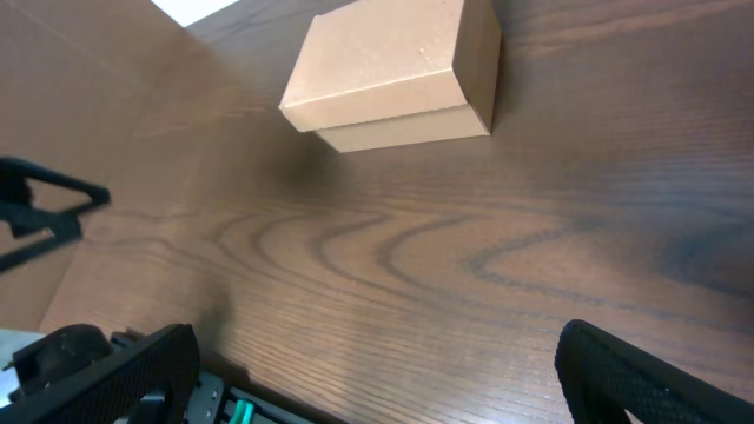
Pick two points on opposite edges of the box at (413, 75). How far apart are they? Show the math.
Physical size ≈ 21.5 cm
Edge pixels: (291, 75), (496, 75)
Apparent size = 496 - 291 = 205 px
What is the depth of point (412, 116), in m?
0.375
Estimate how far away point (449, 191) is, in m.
0.380
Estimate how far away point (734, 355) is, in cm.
23.0
